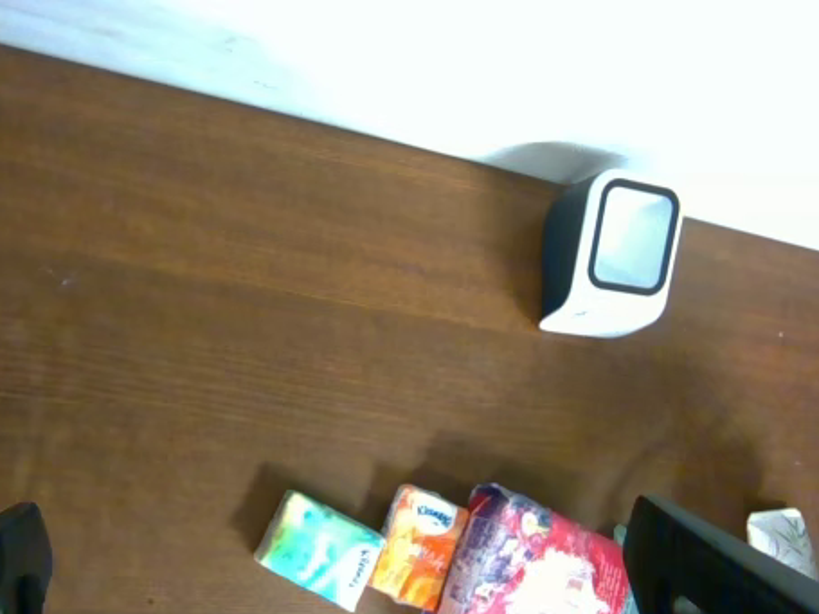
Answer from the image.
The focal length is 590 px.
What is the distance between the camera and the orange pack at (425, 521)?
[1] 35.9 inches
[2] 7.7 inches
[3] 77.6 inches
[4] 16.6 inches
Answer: [4] 16.6 inches
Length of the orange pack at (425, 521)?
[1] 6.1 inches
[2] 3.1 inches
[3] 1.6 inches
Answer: [2] 3.1 inches
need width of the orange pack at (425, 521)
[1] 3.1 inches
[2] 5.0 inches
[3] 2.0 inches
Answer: [3] 2.0 inches
